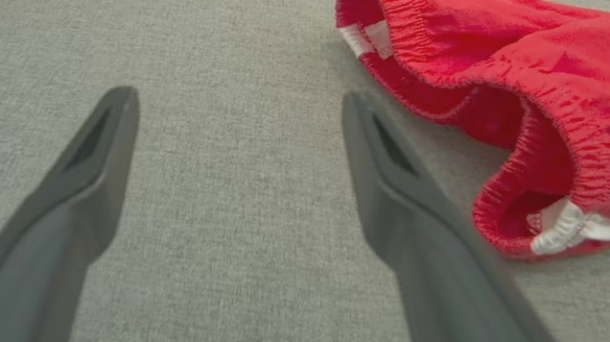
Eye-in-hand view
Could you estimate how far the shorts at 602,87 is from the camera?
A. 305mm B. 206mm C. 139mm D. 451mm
B. 206mm
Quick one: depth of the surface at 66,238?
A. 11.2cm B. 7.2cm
B. 7.2cm
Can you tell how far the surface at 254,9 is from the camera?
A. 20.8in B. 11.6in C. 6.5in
B. 11.6in
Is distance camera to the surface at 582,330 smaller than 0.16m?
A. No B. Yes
A. No
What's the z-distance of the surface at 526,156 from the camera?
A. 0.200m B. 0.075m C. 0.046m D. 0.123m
A. 0.200m
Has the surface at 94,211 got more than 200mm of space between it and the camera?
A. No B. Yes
A. No
